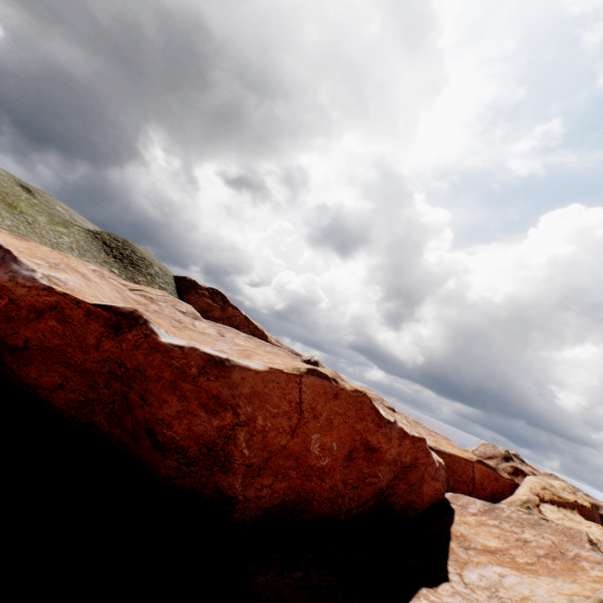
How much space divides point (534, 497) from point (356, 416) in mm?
28778

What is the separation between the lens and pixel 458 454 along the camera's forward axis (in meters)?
35.5

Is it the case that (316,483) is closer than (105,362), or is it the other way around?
(105,362)

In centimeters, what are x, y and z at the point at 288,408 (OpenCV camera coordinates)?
(-62, 518, 1460)

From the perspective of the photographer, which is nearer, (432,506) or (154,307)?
(154,307)

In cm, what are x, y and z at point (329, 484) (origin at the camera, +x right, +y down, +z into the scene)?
(156, 1027, 1689)

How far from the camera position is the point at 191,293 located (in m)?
60.6

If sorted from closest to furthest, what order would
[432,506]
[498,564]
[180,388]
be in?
[180,388]
[498,564]
[432,506]

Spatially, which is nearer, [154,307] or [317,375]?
[317,375]

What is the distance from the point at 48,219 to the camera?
151ft

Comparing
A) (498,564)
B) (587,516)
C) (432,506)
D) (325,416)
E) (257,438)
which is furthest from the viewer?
(587,516)

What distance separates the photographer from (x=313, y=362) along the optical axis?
3462 centimetres

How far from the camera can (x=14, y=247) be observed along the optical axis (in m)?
14.3

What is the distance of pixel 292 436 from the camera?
591 inches

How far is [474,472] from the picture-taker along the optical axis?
3441cm

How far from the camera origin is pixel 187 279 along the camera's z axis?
2431 inches

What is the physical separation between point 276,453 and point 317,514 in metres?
5.92

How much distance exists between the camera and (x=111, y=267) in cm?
4622

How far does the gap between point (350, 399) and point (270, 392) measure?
522cm

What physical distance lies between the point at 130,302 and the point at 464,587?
25.4 meters

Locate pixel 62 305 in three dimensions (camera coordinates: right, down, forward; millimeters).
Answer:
(-10113, 180, 12766)

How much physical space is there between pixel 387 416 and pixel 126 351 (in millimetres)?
15478

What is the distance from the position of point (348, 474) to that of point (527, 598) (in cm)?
996
